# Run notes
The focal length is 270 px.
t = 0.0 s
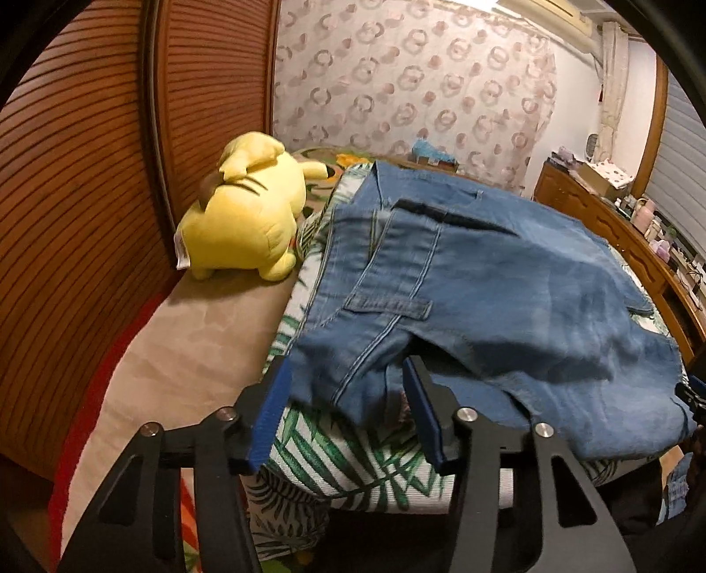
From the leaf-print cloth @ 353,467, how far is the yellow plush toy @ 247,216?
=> 39.8 centimetres
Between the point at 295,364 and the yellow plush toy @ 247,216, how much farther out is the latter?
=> 26.8 centimetres
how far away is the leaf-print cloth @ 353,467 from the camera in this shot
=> 11.6 centimetres
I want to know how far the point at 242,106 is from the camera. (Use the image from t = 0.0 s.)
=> 72.7 centimetres
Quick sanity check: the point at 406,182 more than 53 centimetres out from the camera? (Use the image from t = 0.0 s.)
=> no
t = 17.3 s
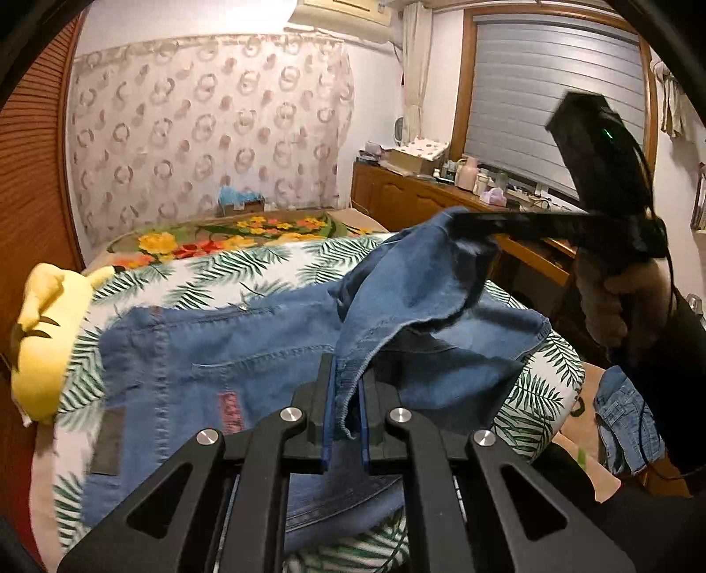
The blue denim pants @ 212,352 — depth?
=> 21.7 centimetres
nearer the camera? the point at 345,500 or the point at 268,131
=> the point at 345,500
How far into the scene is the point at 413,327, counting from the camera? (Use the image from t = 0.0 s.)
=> 15.1 centimetres
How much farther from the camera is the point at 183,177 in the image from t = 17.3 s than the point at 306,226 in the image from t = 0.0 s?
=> 97.4 centimetres
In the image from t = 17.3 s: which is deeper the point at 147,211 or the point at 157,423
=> the point at 147,211
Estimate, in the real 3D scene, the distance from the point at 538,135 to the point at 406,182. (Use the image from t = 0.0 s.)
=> 210.9 centimetres
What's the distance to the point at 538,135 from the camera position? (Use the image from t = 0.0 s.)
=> 146.4 centimetres
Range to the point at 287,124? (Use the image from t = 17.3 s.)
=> 171.9 centimetres
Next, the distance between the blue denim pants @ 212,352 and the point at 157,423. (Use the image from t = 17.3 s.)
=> 8.2 centimetres
